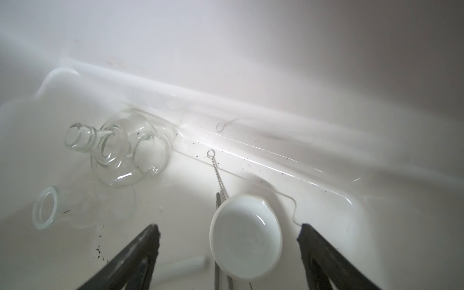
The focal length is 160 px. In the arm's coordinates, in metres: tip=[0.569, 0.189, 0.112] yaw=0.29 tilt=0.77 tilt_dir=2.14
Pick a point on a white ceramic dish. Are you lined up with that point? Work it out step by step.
White ceramic dish: at (246, 235)
Going straight down, the gripper lands at: (248, 216)
Offset right in the picture ≈ -0.003 m
Offset up in the picture ≈ -0.018 m
Picture right, in the arm's axes = (cos(yaw), sin(yaw)) = (cos(0.29), sin(0.29)) = (0.958, 0.286)
Picture up, in the arm's axes = (-sin(yaw), cos(yaw)) = (-0.286, 0.958)
Move = offset right × picture right + offset up × picture up = -0.003 × (0.958, 0.286) + (-0.018) × (-0.286, 0.958) = (0.002, -0.018) m
Goal = tip + move = (0.569, 0.189) + (0.002, -0.018) = (0.571, 0.171) m
Distance to move = √(0.002² + (-0.018)²) = 0.018 m
Lined up (within 0.02 m)? 0.018 < 0.02, so yes
